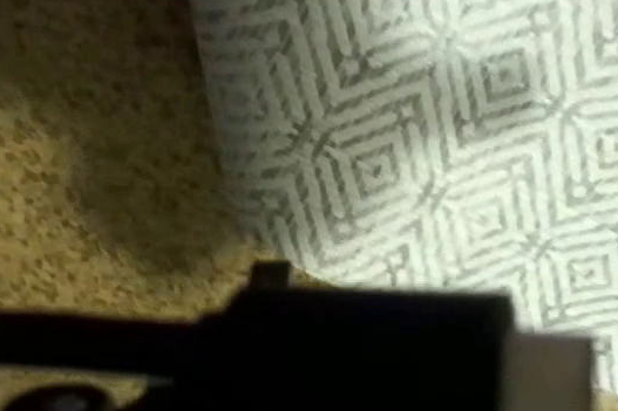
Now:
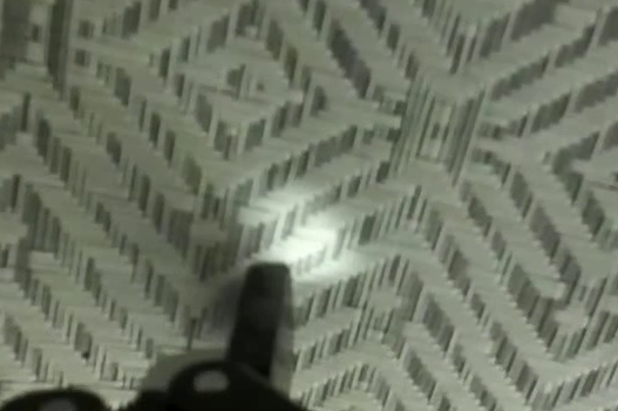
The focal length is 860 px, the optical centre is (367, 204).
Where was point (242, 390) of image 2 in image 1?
on the gripper
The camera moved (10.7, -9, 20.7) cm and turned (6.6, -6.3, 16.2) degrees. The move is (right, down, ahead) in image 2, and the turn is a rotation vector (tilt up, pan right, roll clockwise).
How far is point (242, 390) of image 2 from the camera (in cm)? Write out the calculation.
In image 1: it moves with the camera, so can't triangulate
Depth ≈ 11.3 cm
